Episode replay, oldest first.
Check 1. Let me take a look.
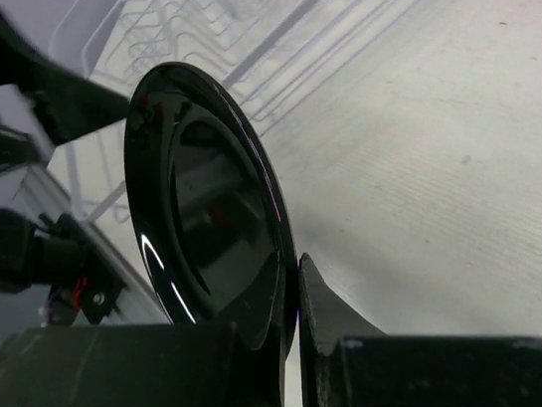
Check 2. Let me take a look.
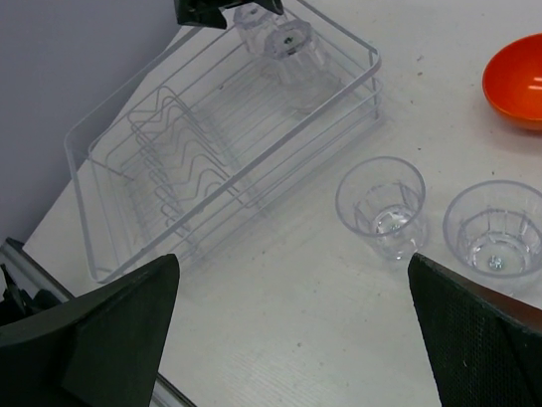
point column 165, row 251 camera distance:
22.3 in
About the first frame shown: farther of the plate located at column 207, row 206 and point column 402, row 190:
Point column 402, row 190
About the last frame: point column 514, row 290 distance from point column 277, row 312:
9.5 in
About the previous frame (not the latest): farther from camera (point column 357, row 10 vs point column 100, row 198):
Point column 100, row 198
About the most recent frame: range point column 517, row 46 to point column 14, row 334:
18.9 in
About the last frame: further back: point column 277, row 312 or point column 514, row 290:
Point column 277, row 312
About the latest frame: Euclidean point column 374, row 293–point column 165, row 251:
12.1 in
